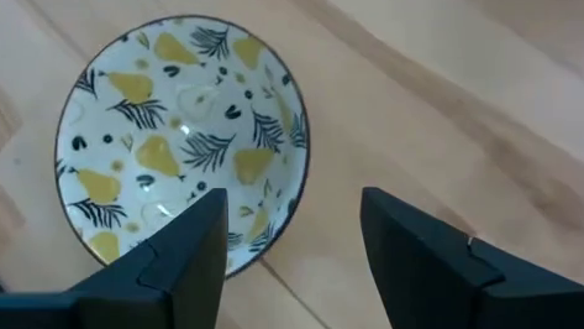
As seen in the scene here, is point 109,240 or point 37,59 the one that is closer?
point 109,240

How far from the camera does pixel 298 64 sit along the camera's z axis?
0.223 m

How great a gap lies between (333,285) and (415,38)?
5.34 inches

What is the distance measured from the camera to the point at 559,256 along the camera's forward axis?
19.7 centimetres

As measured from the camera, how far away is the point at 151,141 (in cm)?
21.6

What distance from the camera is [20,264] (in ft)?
0.792

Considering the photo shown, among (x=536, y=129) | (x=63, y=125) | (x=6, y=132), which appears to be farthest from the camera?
(x=6, y=132)

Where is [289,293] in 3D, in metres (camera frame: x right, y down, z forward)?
(-0.002, 0.068, 0.215)

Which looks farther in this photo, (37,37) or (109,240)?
(37,37)

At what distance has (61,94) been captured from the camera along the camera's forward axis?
24.6 centimetres

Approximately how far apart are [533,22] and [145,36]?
0.632 ft

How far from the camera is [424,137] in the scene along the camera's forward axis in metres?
0.210

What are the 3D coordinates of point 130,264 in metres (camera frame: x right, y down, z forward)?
(-0.026, 0.016, 0.065)

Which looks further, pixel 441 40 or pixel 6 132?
pixel 6 132

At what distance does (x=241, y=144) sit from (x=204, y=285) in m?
0.141

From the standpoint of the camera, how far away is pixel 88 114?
18.8 cm

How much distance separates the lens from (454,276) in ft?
0.225

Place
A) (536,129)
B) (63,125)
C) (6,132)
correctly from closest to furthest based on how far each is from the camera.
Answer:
(63,125)
(536,129)
(6,132)

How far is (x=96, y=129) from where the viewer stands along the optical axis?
194 millimetres

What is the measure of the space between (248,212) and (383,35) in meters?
0.118

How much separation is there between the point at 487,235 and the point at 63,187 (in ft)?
0.664

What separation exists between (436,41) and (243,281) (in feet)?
0.536

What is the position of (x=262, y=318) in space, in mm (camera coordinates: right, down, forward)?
(-16, 81, 216)
